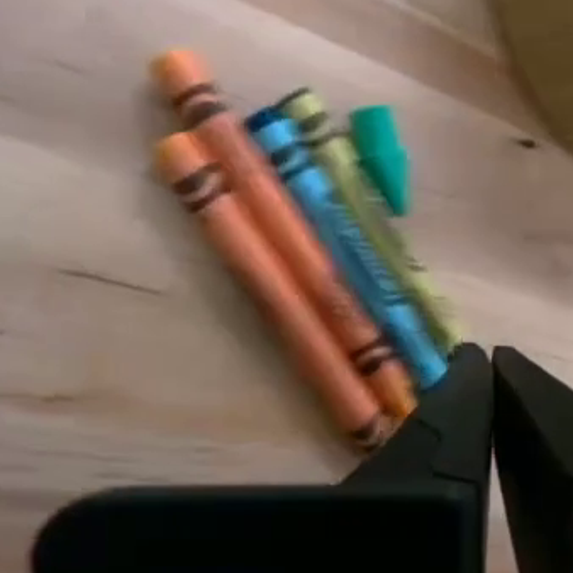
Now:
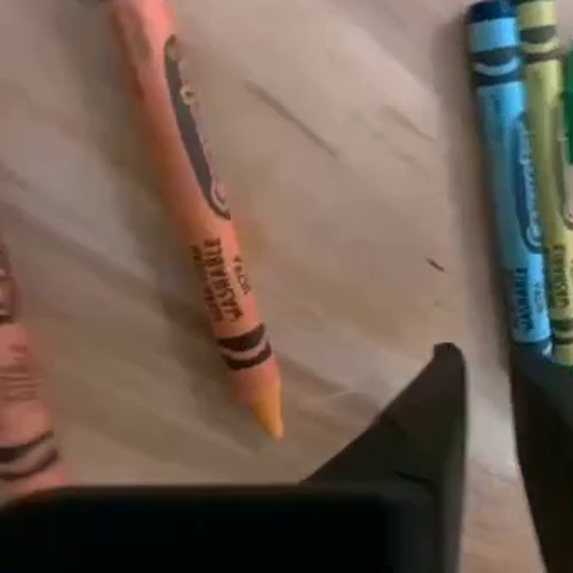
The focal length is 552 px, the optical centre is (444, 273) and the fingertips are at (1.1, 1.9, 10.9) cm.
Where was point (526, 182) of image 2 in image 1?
[356, 248]
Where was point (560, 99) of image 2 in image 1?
[357, 167]
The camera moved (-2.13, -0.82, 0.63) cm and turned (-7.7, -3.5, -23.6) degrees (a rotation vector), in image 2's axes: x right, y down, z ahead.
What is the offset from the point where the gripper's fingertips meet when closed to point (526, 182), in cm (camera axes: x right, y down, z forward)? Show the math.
In image 1: (356, 248)
Lens distortion: small
Without the rotation = (356, 248) rotated by (7.7, 3.5, 23.6) degrees = (421, 148)
Parallax in x = 421 - 526 = -105 px
Pixels from centre = 421 - 444 = -23 px
Depth = (focal length · move right - pixels from centre · move ahead) / parallax = (552 · (-2.13) - (-23) · 0.63) / (-105) = (-1175.76 - (-14.49)) / (-105) = -1161.27 / (-105) = 11.1 cm
Right of the camera = (x - centre x) · depth / focal length = (526 - 444) · 11.1 / 552 = 1.6 cm
Down from the camera = (y - centre y) · depth / focal length = (182 - 273) · 11.1 / 552 = -1.8 cm
From the fingertips = (right, down, depth) - fingertips = (1.6, -1.8, 11.1) - (1.1, 1.9, 10.9) = (0.5, -3.7, 0.2) cm
Is that point where the fingertips would close? no
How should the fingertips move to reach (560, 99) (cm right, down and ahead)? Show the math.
In image 1: (357, 167)
Lens distortion: small
Without the rotation = (357, 167) rotated by (7.7, 3.5, 23.6) degrees = (454, 70)
Parallax in x = 454 - 560 = -106 px
Pixels from centre = 454 - 444 = 10 px
Depth = (focal length · move right - pixels from centre · move ahead) / parallax = (552 · (-2.13) - 10 · 0.63) / (-106) = (-1175.76 - 6.3) / (-106) = -1182.06 / (-106) = 11.2 cm
Right of the camera = (x - centre x) · depth / focal length = (560 - 444) · 11.2 / 552 = 2.4 cm
Down from the camera = (y - centre y) · depth / focal length = (99 - 273) · 11.2 / 552 = -3.5 cm
From the fingertips = (right, down, depth) - fingertips = (2.4, -3.5, 11.2) - (1.1, 1.9, 10.9) = (1.3, -5.4, 0.3) cm
Is that point where the fingertips would close? no
